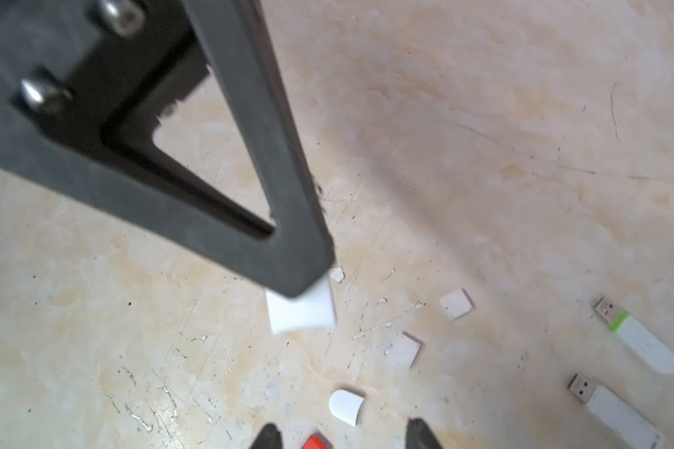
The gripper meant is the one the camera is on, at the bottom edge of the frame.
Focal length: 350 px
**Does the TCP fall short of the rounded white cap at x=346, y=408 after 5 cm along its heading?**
Yes

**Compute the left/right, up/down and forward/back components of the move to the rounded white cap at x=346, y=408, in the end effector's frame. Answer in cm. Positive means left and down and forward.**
[-0.2, 10.4, 9.6]

